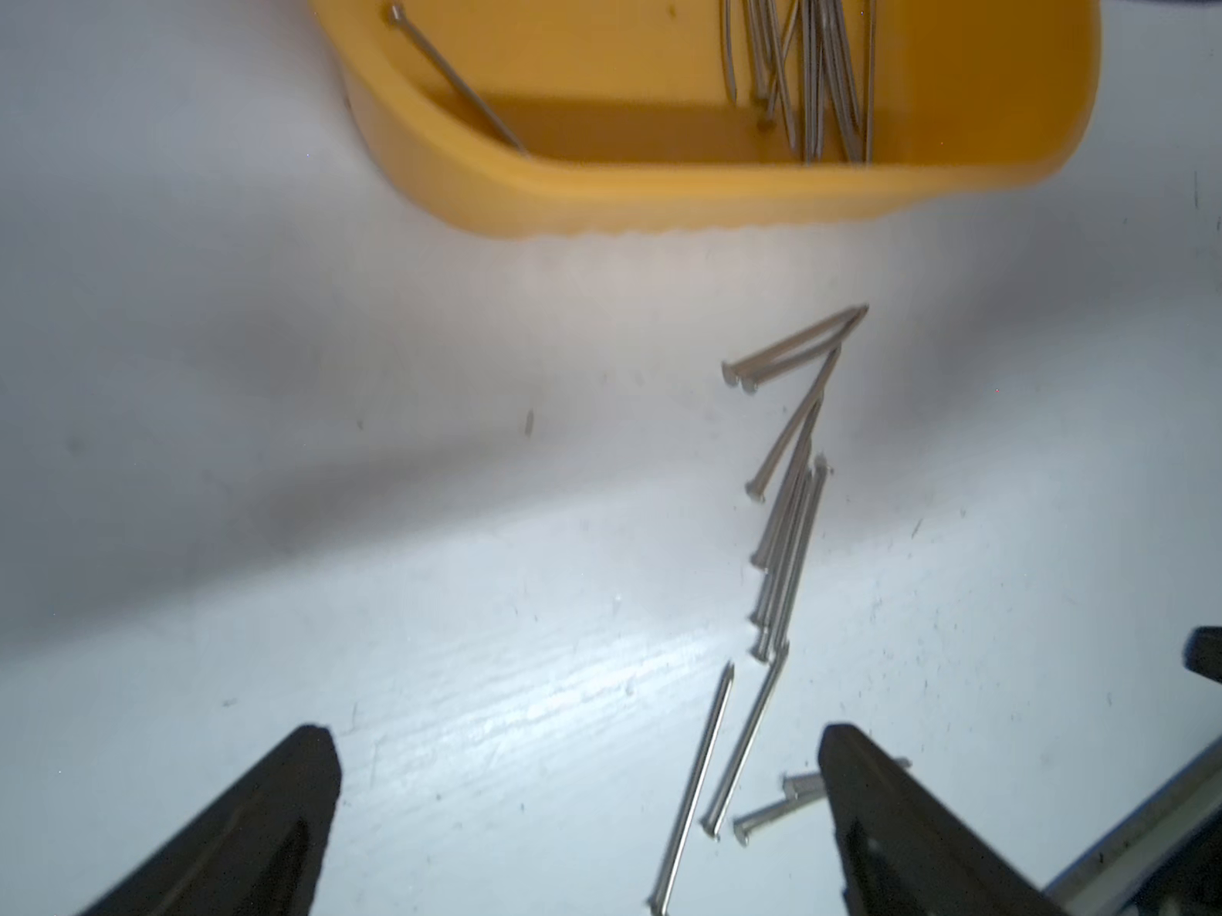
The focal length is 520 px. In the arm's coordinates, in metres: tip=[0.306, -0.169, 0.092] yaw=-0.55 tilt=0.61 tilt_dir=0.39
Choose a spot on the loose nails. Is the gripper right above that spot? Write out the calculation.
Loose nails: at (785, 522)
Where the gripper would land: (492, 623)
Error right in the image ≈ 0.119 m
Error up in the image ≈ 0.026 m
Image right, in the arm's axes = (cos(yaw), sin(yaw)) = (cos(-0.55), sin(-0.55)) = (0.853, -0.523)
Image up, in the arm's axes = (-sin(yaw), cos(yaw)) = (0.523, 0.853)
Move = error right × image right + error up × image up = 0.119 × (0.853, -0.523) + 0.026 × (0.523, 0.853) = (0.115, -0.040) m
Goal = tip + move = (0.306, -0.169) + (0.115, -0.040) = (0.421, -0.209) m
Length of the move = √(0.115² + (-0.040)²) = 0.122 m
Lined up (within 0.02 m)? 0.122 ≥ 0.02, so no
